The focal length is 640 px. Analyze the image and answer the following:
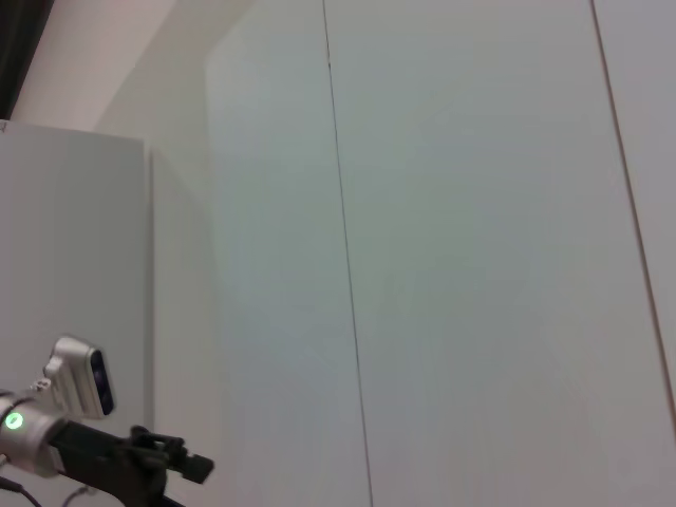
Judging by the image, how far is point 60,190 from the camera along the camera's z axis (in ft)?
4.529

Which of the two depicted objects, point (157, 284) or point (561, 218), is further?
point (157, 284)

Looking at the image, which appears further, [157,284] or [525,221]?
[157,284]

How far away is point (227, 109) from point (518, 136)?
0.605 m

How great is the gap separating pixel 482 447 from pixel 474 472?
0.025m

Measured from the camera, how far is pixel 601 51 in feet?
1.623

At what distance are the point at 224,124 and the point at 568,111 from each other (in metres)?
0.655

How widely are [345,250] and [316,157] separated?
0.449 feet

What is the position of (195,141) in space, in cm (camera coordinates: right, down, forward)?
(-26.7, -20.5, 115.0)

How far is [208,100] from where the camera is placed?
1.101 metres

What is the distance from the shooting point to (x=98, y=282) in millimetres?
1383

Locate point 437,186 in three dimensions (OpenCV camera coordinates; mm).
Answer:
(91, -68, 626)

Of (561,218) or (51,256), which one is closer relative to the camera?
(561,218)

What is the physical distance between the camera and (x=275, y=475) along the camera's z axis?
87.2cm

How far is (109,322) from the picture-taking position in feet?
4.525

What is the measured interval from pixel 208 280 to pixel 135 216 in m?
0.426

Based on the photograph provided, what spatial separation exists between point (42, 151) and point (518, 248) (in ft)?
3.833

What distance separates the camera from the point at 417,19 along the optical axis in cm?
66.0

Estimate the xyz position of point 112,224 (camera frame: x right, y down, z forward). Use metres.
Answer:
(-0.508, -0.068, 1.406)

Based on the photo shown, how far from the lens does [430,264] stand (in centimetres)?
62.9

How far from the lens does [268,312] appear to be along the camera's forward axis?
90.4 cm
